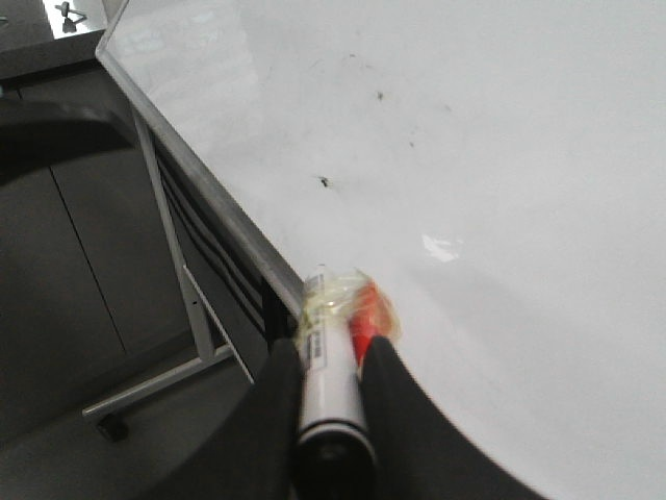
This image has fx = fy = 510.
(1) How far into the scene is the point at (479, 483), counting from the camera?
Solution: That's 64 mm.
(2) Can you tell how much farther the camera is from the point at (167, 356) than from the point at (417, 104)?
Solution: My estimate is 992 mm.
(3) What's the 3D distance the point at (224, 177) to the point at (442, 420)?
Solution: Estimated: 397 mm.
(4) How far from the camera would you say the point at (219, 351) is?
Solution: I'd say 1322 mm.
